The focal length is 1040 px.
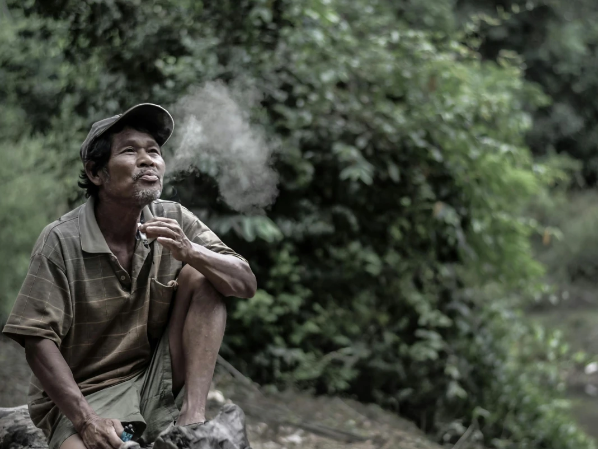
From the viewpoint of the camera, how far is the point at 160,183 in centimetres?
317

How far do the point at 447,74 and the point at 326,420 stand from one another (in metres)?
3.01

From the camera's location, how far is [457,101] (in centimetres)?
817

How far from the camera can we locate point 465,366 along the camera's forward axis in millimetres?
8420

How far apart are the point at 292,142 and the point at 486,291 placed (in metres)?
2.55

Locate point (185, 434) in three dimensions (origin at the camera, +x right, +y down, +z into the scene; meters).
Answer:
(-0.29, 0.53, 2.62)

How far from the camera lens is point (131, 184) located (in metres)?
3.12

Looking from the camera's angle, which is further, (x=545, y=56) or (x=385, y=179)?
(x=545, y=56)

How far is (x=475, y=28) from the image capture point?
9100 millimetres

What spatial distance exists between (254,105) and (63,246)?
14.5ft

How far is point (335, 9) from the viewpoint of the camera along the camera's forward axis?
866cm

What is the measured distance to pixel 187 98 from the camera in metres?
7.25

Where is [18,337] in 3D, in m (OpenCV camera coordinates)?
(-0.80, 0.33, 3.00)

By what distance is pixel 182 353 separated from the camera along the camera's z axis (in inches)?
127

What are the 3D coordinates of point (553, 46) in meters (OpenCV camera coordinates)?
(5.05, -3.53, 20.63)

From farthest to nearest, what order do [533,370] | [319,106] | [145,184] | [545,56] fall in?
[545,56] → [533,370] → [319,106] → [145,184]

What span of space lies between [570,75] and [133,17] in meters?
15.6

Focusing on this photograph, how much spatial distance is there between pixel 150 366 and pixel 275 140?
4.34 metres

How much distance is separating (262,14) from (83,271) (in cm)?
471

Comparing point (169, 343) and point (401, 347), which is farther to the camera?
point (401, 347)

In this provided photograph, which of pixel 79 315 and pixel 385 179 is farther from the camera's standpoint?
pixel 385 179

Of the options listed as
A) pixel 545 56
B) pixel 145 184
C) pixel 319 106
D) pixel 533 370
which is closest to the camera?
pixel 145 184

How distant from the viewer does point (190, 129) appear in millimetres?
6610
